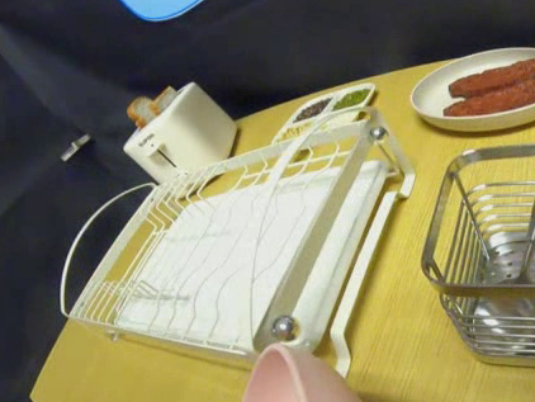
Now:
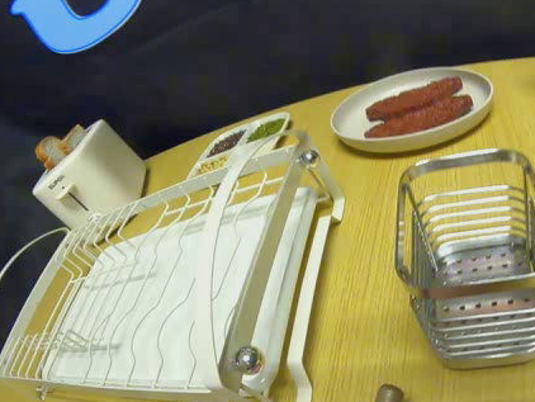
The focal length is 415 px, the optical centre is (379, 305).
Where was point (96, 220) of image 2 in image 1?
[183, 176]
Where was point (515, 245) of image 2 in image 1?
out of view
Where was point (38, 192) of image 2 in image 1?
[129, 148]
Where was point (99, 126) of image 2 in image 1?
[190, 88]
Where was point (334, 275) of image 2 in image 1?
[393, 251]
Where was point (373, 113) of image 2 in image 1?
[455, 90]
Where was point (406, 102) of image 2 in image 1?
[489, 81]
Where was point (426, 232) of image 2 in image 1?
[476, 221]
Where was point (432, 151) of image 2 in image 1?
[509, 133]
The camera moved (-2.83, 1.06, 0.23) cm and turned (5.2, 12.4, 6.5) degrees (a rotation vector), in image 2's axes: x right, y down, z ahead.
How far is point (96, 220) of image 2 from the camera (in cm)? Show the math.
Same point in image 1: (183, 176)
Lens distortion: too large to triangulate
Depth by eye ≈ 51.0 cm
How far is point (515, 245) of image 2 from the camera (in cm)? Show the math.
Same point in image 1: out of view, so can't triangulate
Depth by eye ≈ 27.8 cm
